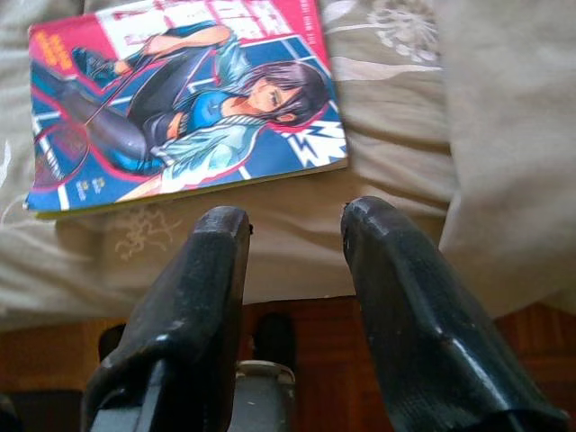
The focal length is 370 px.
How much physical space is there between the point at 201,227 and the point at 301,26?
8.41 inches

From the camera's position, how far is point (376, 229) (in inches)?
3.04

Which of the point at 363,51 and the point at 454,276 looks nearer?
the point at 454,276

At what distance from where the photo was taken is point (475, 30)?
0.198 meters

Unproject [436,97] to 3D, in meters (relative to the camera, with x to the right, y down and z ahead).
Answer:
(0.099, -0.074, 0.229)

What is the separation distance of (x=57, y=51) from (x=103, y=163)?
97mm

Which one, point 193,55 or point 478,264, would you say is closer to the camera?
point 478,264

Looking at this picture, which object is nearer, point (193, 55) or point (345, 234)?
point (345, 234)

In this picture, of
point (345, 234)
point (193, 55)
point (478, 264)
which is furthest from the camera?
point (193, 55)

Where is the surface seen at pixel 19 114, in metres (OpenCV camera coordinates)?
(-0.193, -0.072, 0.260)

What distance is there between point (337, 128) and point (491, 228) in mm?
108

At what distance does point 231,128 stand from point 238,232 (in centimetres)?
16.8

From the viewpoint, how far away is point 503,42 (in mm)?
185

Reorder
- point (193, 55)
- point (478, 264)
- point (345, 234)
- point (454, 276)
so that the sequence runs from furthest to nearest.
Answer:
point (193, 55)
point (478, 264)
point (345, 234)
point (454, 276)

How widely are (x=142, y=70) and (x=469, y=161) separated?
221mm

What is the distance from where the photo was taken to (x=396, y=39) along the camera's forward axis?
0.241 metres

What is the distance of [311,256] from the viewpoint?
0.238m

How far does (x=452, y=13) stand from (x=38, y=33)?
0.287 meters

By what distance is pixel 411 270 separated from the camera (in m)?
0.063

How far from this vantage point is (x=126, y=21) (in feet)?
0.851

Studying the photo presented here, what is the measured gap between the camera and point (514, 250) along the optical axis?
19.3 centimetres

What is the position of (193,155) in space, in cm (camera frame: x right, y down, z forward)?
(-5.9, -3.8, 23.5)

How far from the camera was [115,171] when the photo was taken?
238 millimetres
